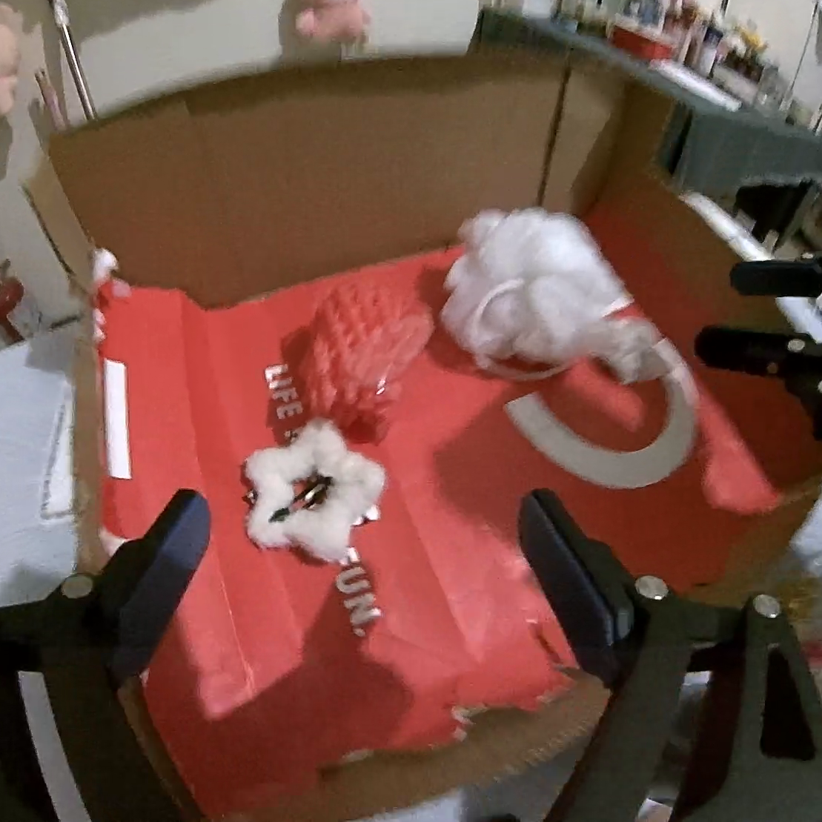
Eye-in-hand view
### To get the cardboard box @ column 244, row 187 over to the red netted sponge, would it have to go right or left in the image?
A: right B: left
A

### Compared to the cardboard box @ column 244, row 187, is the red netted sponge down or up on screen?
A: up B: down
B

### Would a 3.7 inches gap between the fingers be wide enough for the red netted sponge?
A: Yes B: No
A

